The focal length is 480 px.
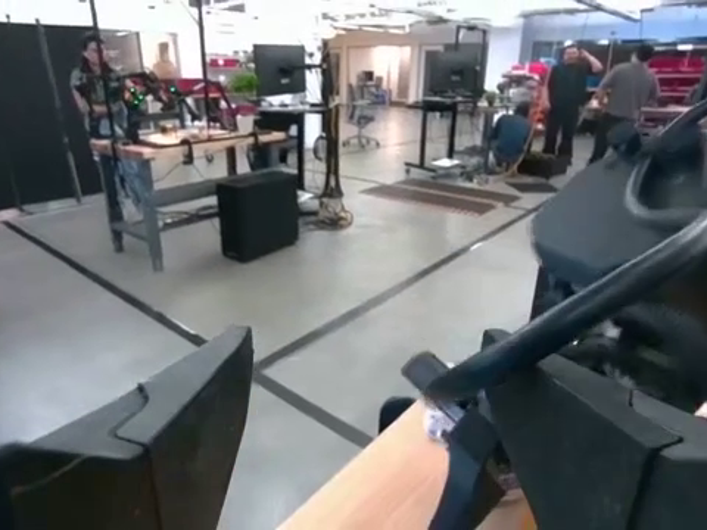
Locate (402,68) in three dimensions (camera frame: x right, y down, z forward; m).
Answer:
(0.574, -2.311, 5.642)

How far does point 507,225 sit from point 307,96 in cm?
207.5

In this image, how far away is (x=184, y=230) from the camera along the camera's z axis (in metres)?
3.924

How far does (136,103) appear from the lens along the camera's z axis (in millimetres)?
3305

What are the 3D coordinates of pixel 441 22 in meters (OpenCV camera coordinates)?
(0.957, -2.660, 5.278)

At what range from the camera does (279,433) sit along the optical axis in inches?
71.60

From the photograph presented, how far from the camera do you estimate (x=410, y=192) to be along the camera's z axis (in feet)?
16.612

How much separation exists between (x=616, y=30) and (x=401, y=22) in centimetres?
215.0

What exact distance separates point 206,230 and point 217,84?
115.5 cm

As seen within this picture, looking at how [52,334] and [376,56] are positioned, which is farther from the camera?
[376,56]

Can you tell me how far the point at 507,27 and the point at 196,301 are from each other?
14.905 feet

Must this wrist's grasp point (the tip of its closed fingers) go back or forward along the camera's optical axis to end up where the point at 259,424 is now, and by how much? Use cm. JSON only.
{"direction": "forward", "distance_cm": 175.0}

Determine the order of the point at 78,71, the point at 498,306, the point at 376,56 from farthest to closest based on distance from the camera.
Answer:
the point at 376,56
the point at 78,71
the point at 498,306

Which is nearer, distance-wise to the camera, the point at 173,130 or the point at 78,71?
the point at 173,130

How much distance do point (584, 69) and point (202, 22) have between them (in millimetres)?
3546

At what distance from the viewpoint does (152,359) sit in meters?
2.238

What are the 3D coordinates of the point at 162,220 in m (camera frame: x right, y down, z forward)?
(-1.382, -0.325, 3.392)

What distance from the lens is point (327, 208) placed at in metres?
4.134

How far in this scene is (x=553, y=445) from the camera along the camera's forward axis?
80 mm

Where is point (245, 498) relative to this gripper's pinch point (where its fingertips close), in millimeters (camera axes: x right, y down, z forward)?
(-362, 747, 1430)

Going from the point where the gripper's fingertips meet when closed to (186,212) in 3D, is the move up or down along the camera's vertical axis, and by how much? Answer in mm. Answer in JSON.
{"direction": "up", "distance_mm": 410}

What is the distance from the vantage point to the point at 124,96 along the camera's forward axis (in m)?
3.280

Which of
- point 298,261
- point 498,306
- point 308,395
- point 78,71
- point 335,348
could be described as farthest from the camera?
point 78,71

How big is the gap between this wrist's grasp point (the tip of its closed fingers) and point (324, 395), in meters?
2.014

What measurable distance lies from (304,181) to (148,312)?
2331 mm

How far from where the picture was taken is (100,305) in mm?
2724

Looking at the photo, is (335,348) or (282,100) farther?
(282,100)
